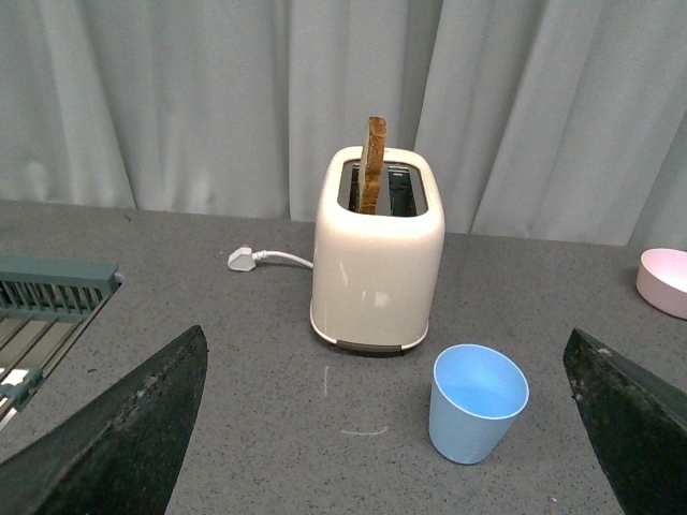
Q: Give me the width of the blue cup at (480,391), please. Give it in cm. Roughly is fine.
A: 7cm
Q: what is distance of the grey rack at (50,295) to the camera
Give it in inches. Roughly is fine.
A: 23in
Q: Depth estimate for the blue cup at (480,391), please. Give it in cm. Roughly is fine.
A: 40cm
